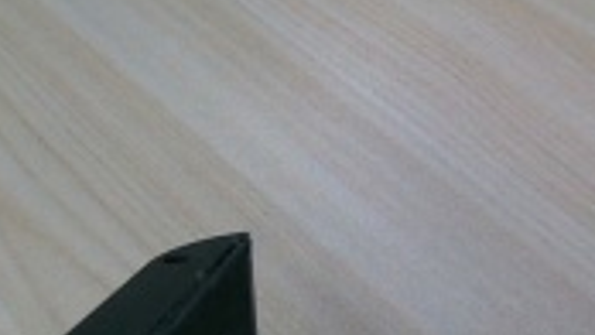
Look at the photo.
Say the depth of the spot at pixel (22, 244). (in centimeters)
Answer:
15.9 cm
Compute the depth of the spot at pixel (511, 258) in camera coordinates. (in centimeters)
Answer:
14.1 cm
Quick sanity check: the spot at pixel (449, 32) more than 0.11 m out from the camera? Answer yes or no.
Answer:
yes
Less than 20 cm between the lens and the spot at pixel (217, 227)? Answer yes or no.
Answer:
yes
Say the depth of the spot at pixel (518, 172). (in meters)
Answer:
0.152 m
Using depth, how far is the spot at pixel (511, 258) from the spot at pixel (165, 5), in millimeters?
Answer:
105 mm
